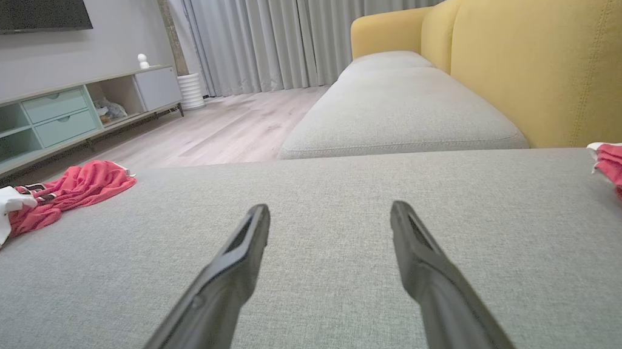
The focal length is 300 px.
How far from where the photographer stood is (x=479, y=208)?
0.288 metres

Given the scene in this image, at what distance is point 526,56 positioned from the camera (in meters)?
0.659

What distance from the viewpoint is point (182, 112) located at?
3193mm

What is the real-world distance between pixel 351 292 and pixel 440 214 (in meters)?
0.127

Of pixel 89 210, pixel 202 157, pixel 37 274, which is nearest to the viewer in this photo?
pixel 37 274

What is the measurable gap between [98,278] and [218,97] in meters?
4.003

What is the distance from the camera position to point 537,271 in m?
0.211

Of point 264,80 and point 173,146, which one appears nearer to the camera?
point 173,146

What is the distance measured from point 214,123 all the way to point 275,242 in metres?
2.558

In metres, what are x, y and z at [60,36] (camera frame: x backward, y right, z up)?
(-2.341, -1.905, 1.051)

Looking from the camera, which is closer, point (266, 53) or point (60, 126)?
point (60, 126)

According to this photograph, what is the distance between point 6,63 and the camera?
78.34 inches

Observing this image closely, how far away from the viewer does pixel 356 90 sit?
41.49 inches

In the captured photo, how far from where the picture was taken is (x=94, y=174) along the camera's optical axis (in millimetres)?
496

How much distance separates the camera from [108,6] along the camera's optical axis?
276.6 centimetres

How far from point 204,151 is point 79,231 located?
1645 millimetres

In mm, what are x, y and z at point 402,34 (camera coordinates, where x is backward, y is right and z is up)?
(-2597, 786, 1212)

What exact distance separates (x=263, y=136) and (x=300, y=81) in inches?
78.92

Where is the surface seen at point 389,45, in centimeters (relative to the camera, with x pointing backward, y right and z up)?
(-266.4, 69.3, 114.4)

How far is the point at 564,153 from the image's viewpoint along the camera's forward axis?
0.402m

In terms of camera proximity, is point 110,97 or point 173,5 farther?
point 173,5

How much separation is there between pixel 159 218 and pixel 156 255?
0.080 meters

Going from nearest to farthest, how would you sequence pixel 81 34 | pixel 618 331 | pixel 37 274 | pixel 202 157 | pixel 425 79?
pixel 618 331 < pixel 37 274 < pixel 425 79 < pixel 202 157 < pixel 81 34
